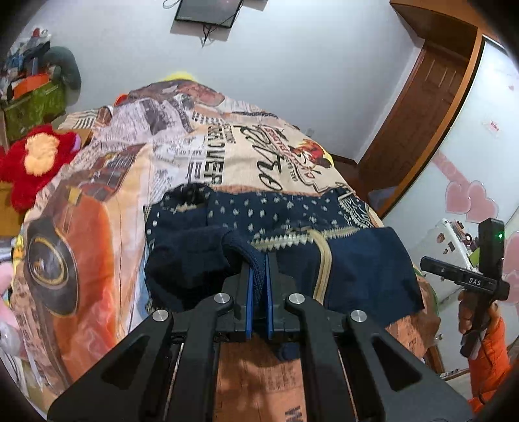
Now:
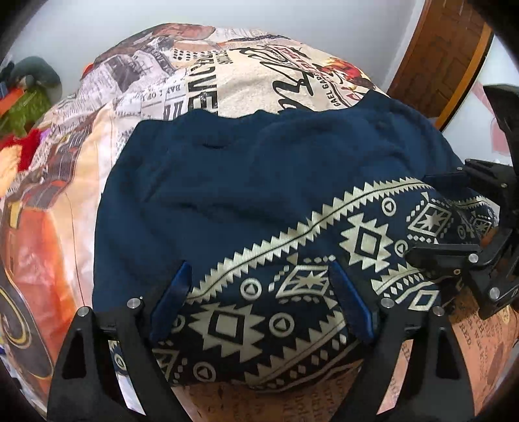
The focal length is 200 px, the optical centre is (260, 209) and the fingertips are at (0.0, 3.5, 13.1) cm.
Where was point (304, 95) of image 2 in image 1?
[275, 172]
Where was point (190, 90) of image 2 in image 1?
[207, 156]
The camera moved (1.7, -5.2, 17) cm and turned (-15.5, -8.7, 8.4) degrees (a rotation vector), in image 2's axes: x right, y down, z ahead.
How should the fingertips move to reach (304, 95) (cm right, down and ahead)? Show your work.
Match in image 1: (275, 172)
Lens distortion: too large to triangulate
Depth ≈ 26.2 cm
Right of the camera ≈ 6.8 cm
Down from the camera ≈ -17.2 cm
Offset = (right, down, depth) − fingertips = (6.8, -17.2, 26.2) − (0.0, 3.5, 13.1) = (6.8, -20.7, 13.1) cm
Is that point where the fingertips would close? no
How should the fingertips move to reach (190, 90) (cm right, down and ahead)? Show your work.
Match in image 1: (207, 156)
Lens distortion: too large to triangulate
Depth ≈ 23.2 cm
Right of the camera ≈ -9.7 cm
Down from the camera ≈ -16.7 cm
Offset = (right, down, depth) − fingertips = (-9.7, -16.7, 23.2) − (0.0, 3.5, 13.1) = (-9.7, -20.2, 10.1) cm
Is that point where the fingertips would close? no
